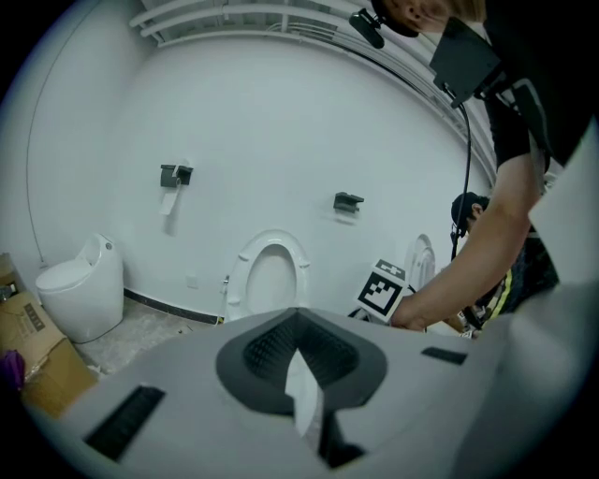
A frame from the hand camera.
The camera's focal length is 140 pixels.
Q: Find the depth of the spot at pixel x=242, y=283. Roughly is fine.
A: about 53 cm
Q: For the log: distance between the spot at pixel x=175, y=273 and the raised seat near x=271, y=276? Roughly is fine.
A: about 79 cm
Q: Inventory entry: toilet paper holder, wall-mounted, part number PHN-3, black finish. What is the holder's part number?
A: The holder's part number is PHN-3.
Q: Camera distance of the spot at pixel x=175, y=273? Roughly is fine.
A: about 81 cm
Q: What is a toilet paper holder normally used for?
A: It keeps a roll of toilet paper within easy reach.
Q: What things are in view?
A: Toilets, wall-mounted holders, a cardboard box, people, a black-and-white marker, a gripper.
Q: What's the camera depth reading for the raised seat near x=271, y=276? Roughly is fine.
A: about 62 cm
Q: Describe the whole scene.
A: A wide-angle view shows a white-walled room with several white toilets and holders mounted on the wall. Cardboard sits on the left, while people are on the right, one reaching an arm toward a black-and-white patterned marker. A grey and black gripper fills the lower part of the view.
